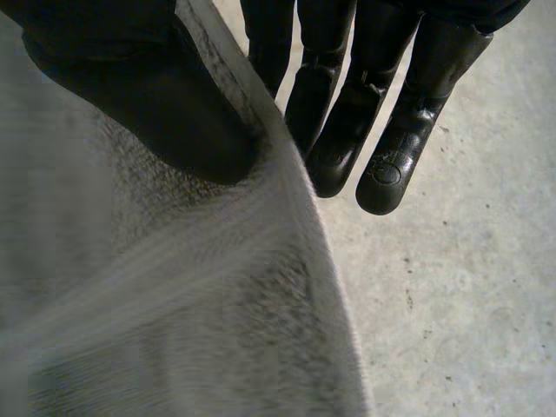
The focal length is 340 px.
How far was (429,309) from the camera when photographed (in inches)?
28.15

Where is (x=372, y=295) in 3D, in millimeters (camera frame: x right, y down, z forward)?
(195, 181, 685)

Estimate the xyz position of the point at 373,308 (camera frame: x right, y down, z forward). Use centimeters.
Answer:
(19.6, 20.6, 68.0)

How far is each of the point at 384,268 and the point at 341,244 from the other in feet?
0.353

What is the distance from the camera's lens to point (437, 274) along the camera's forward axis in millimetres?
739

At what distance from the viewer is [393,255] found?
717mm

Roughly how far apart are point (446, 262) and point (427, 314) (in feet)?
0.408

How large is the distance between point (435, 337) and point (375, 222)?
0.267 metres

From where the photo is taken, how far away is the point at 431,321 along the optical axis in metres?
0.711

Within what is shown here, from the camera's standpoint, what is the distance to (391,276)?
0.706 meters

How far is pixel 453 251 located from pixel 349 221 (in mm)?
266

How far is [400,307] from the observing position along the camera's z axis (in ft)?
2.290

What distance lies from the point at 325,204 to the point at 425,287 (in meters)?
0.282

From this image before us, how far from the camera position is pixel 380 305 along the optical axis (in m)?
0.687

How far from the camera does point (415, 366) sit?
681 millimetres

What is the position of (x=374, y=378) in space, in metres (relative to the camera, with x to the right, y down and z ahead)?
(0.193, 0.333, 0.655)

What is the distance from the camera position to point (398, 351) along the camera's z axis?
2.223 feet
